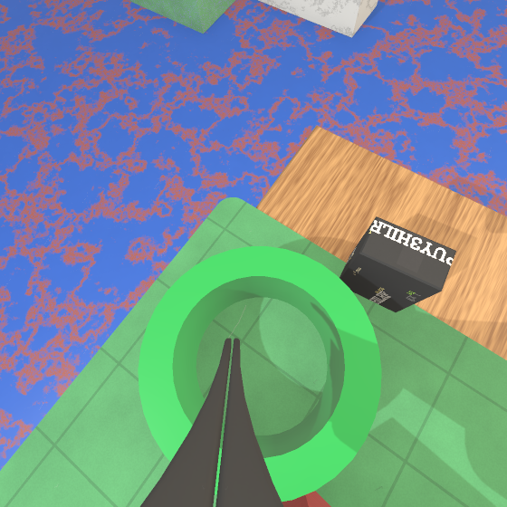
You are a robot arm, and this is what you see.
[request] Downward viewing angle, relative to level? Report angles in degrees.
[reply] 70 degrees.
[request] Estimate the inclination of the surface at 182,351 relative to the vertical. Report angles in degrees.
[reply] 0 degrees.
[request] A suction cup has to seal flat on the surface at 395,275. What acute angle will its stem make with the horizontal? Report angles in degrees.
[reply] 0 degrees.
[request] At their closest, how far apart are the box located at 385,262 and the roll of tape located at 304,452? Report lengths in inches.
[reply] 0.5 inches.
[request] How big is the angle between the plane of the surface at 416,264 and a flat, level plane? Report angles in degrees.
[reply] 0 degrees.
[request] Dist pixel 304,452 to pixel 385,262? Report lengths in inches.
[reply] 3.4 inches.
